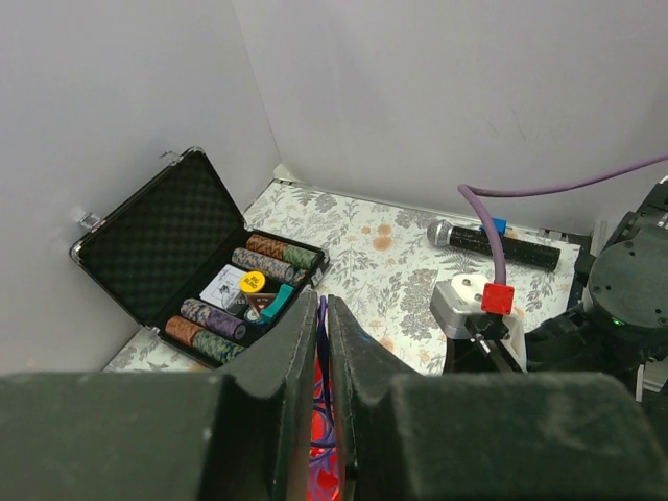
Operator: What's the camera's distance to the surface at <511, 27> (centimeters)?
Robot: Roughly 58.5 cm from the viewpoint.
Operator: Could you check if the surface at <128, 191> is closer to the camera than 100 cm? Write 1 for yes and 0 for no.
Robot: 1
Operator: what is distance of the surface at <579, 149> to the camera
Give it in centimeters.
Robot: Around 66.5 cm.
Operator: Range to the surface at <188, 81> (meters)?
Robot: Roughly 0.771 m.
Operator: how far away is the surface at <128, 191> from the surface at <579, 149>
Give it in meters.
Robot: 0.769 m or so.
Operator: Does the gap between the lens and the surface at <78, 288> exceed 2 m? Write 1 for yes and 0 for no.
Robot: 0
